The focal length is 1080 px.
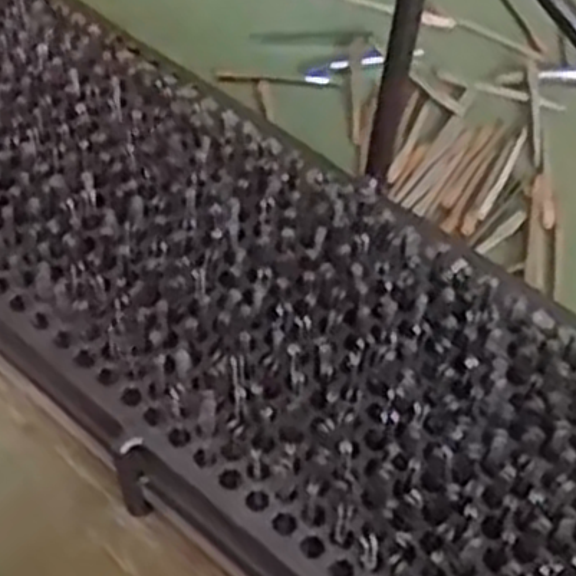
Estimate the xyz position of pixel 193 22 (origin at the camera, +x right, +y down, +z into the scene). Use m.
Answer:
(-0.058, -0.162, 0.643)

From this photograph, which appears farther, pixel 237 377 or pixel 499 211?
pixel 499 211

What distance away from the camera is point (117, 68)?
463mm

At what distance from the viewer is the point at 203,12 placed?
0.641 metres

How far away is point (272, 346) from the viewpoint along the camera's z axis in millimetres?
392

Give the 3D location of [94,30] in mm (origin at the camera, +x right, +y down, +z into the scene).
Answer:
(-88, -117, 476)

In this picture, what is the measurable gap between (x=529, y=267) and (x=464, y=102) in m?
0.105

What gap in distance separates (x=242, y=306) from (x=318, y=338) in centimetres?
3.0

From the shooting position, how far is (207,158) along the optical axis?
1.433 ft

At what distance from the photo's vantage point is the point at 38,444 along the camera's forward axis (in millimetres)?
455

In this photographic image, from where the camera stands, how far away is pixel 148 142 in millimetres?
440

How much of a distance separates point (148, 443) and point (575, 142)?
28.7 centimetres

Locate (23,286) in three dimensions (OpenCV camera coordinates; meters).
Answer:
(-0.103, 0.000, 0.413)

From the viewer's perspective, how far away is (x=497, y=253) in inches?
20.14

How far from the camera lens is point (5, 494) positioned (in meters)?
0.441

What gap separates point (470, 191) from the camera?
0.529m

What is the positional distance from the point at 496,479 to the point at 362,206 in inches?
4.61

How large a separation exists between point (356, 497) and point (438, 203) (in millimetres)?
197

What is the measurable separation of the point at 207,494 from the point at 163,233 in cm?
10.3

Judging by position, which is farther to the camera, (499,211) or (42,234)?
(499,211)

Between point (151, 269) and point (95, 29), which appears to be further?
point (95, 29)
